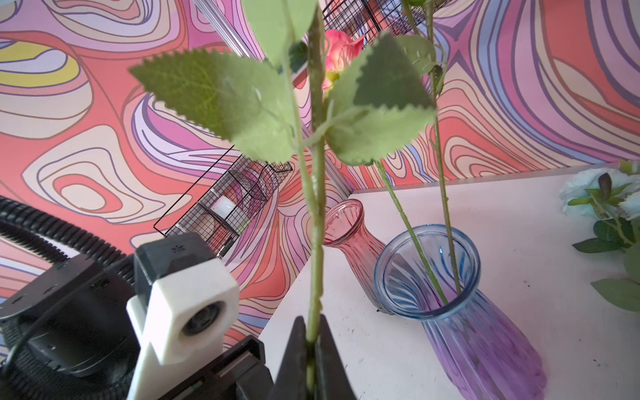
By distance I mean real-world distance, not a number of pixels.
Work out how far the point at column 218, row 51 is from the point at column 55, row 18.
The distance separating the point at column 218, row 51 and the point at column 55, row 18 is roughly 82.2 centimetres.
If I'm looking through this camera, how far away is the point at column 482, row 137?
The point at column 482, row 137 has a depth from the camera of 49.2 centimetres.
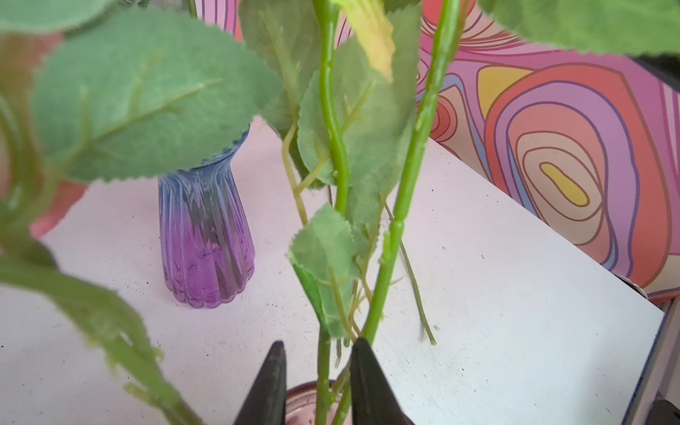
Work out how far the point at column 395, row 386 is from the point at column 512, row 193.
The distance separating the point at column 395, row 386 and the point at column 512, row 193 is roughly 48.5 centimetres.
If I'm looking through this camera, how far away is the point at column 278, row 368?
The point at column 278, row 368 has a depth from the camera of 8.2 centimetres.
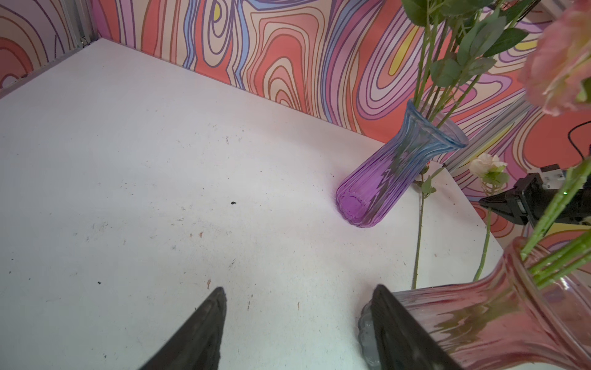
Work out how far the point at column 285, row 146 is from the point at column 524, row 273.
The distance separating the point at column 285, row 146 and the point at column 524, row 273 is roughly 41.4 centimetres.
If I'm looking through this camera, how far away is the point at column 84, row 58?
The point at column 84, row 58 has a depth from the camera of 40.5 centimetres.
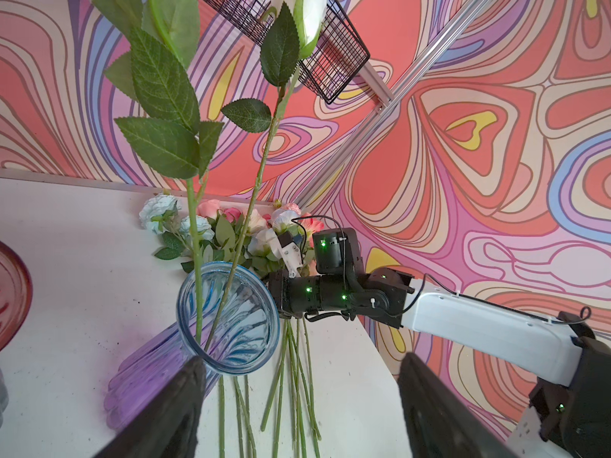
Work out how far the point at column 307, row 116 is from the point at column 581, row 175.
The distance separating the point at column 307, row 116 and the point at column 581, row 175 is roughly 61.4 centimetres.
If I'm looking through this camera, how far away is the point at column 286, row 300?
The point at column 286, row 300 has a depth from the camera of 42.3 centimetres.
